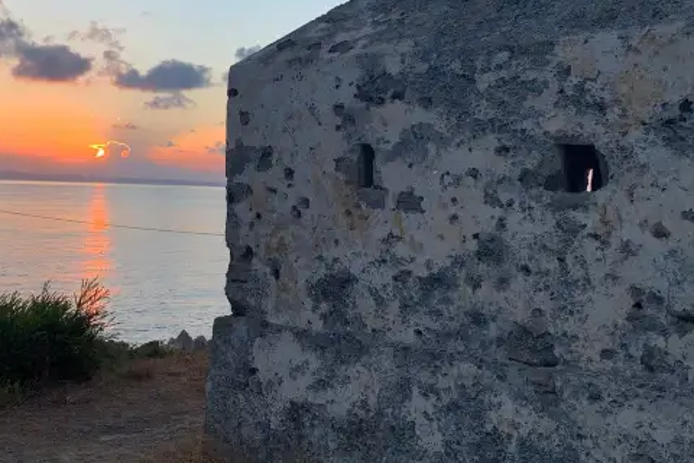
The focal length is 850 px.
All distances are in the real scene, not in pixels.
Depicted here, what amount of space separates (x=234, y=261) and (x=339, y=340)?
1.10 m

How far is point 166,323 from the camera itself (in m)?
23.2

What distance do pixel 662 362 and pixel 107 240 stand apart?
5493 cm

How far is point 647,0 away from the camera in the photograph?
5.04 meters

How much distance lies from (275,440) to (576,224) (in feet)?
8.89

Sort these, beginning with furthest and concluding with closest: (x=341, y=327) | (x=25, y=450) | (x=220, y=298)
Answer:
(x=220, y=298)
(x=25, y=450)
(x=341, y=327)

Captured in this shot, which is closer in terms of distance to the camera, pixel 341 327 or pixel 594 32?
pixel 594 32

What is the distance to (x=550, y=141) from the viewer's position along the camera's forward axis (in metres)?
5.19

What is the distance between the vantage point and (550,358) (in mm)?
5219

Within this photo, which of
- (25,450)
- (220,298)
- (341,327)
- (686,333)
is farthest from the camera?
(220,298)

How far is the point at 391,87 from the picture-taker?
5.84 metres

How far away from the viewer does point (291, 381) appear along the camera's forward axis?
6240mm

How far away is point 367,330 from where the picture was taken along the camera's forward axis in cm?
591

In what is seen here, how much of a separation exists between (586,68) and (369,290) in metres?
2.02

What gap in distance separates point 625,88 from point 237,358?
3.37 metres

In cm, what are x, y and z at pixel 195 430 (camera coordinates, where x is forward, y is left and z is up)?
(849, 149, -194)

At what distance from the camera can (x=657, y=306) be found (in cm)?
489

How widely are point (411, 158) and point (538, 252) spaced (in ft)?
3.51

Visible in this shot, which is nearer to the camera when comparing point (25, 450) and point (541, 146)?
point (541, 146)

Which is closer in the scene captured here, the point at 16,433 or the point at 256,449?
the point at 256,449

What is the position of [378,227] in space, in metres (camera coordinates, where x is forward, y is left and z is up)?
(5.88, -0.21, 0.03)

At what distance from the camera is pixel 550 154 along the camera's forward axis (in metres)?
5.19

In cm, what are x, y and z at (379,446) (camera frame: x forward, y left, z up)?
(583, -21, -141)
